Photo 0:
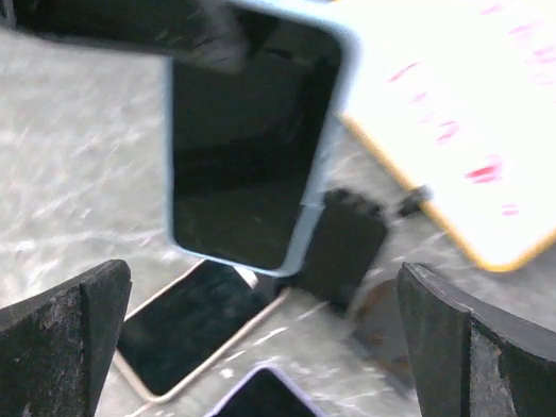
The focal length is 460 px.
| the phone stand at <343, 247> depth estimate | 39 centimetres |
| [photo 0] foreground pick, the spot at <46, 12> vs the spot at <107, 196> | the spot at <46, 12> |
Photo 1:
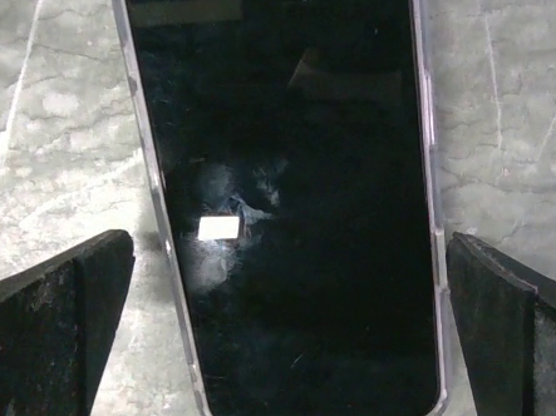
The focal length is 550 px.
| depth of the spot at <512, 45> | 14 centimetres |
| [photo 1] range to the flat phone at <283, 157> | 14 centimetres |
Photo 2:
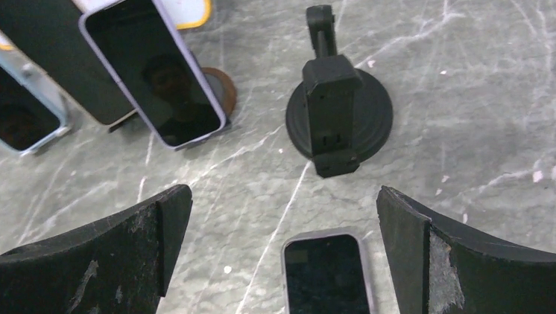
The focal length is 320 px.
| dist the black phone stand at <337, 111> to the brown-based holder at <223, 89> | 23 centimetres |
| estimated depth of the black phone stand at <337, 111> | 19 centimetres |
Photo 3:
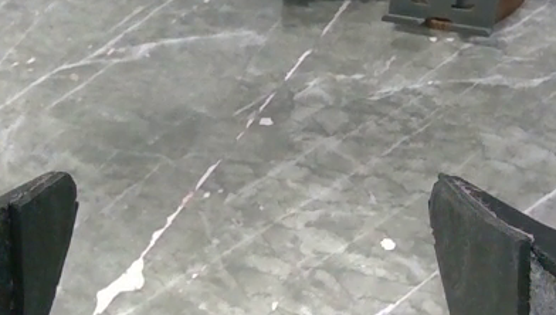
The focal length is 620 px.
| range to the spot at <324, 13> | 43 centimetres |
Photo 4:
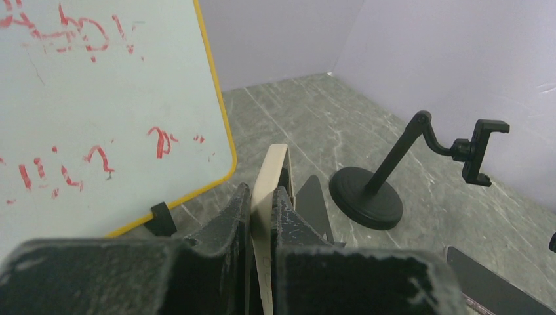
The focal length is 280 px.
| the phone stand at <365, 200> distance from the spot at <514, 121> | 48 centimetres |
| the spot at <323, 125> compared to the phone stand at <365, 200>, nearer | the phone stand at <365, 200> |
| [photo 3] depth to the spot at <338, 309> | 32 centimetres |
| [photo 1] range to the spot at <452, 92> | 14 centimetres |
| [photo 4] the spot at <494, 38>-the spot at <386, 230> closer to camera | the spot at <386, 230> |
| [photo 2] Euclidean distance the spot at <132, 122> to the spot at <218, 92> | 12 centimetres |
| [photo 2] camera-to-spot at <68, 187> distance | 40 centimetres |
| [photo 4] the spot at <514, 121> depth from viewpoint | 62 centimetres |
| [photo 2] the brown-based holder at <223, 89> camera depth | 38 centimetres |
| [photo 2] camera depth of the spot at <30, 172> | 43 centimetres |
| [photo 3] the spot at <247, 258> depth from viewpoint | 35 centimetres |
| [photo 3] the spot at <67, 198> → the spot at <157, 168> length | 25 centimetres |
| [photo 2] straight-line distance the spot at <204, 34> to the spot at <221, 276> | 30 centimetres |
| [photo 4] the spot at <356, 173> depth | 44 centimetres |
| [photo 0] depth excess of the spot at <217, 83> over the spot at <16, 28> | 3 centimetres |
